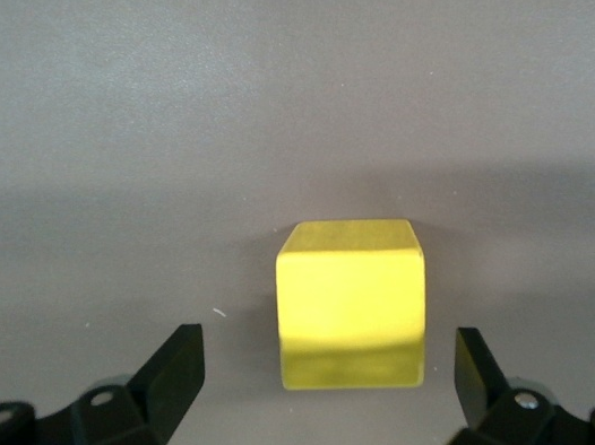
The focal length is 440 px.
- Wider than 3.5 cm? I mean the block.
- Yes
